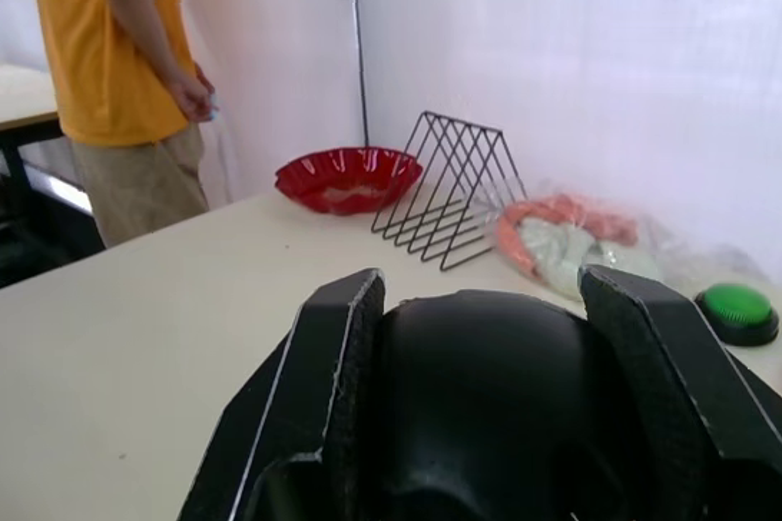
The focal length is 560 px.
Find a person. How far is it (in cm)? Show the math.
Location: (119, 40)
Edges: (53, 82), (190, 49)
Size in the image = sqrt((190 - 53)^2 + (82 - 49)^2) = 141 px
Actual size: about 26.4 cm
Distance from the camera = focal length * actual size / size in the image = 560 * 26.4 / 141 = 104.9 cm
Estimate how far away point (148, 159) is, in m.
1.110
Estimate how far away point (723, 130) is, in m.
0.720
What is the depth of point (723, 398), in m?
0.060
